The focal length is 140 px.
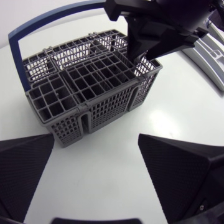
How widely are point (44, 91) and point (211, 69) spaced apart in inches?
19.75

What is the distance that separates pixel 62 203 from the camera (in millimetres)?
206

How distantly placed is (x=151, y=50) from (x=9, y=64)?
432 mm

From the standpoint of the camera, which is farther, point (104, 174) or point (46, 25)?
point (46, 25)

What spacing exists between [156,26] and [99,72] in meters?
0.111

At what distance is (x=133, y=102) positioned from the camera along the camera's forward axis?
0.908 ft

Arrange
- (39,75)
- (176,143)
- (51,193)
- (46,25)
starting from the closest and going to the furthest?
(176,143)
(39,75)
(51,193)
(46,25)

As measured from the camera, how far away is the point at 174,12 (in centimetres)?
9.9

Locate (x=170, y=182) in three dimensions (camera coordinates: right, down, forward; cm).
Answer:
(3.4, 4.0, 6.8)

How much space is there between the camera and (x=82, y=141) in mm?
272

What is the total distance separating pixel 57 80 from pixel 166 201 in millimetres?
192

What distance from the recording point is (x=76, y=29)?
47.8cm

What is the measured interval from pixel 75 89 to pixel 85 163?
141 millimetres

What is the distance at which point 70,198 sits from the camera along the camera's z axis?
0.214 m

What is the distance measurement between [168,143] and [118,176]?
0.200 meters

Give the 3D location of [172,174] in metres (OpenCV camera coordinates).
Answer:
(0.034, 0.035, 0.068)

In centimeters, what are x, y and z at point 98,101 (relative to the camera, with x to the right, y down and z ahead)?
(-1.8, -1.4, 18.9)

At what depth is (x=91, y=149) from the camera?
0.265m

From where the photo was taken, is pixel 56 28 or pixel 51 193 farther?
pixel 56 28

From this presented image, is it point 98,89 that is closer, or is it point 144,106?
point 98,89

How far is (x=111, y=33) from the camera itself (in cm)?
27.1

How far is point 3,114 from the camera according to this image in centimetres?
27.2

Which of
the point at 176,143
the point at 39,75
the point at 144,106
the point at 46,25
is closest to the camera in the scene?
the point at 176,143
